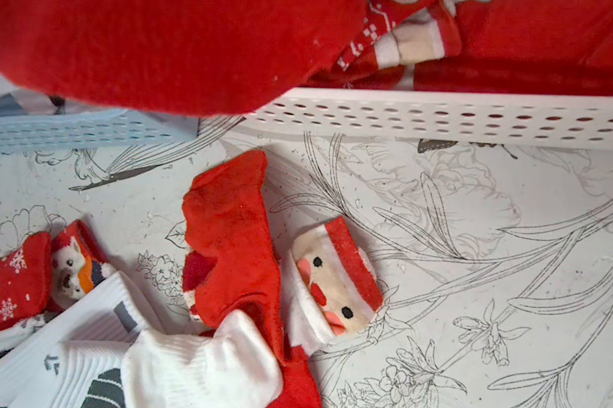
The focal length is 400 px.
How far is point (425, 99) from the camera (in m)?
0.208
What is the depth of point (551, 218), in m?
0.261
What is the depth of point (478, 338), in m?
0.263
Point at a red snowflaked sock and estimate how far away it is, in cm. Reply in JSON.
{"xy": [21, 271], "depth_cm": 33.9}
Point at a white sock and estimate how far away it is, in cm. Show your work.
Position in the image: (194, 381)
Endpoints: (127, 403), (265, 342)
Size in the image = sqrt((265 - 127)**2 + (403 - 342)**2) = 151 px
True size ~ 10.6 cm
Distance from the camera = focal length * true size / size in the image = 400 * 10.6 / 151 = 28.1 cm
